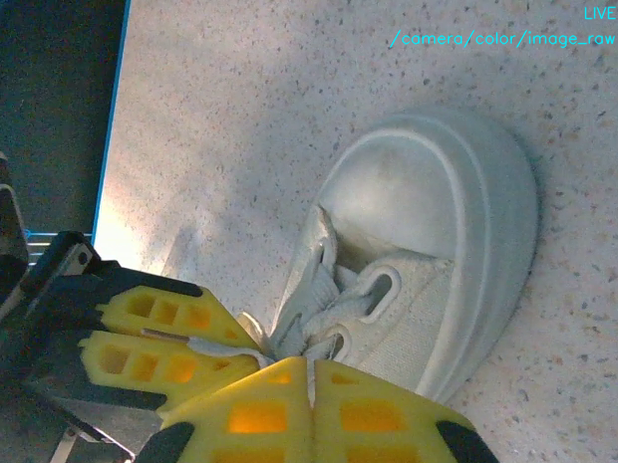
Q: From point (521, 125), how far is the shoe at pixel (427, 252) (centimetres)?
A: 7.2 cm
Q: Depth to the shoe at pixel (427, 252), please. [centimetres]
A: 12.9 cm
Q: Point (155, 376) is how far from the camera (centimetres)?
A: 13.5 cm
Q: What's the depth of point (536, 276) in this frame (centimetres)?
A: 14.9 cm
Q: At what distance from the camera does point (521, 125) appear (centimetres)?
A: 15.4 cm
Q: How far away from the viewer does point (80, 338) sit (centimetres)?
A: 14.0 cm
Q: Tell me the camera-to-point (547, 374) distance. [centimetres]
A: 14.5 cm
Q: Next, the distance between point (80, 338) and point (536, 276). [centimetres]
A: 17.2 cm
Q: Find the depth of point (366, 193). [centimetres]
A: 14.6 cm
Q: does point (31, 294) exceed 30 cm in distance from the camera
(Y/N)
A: N
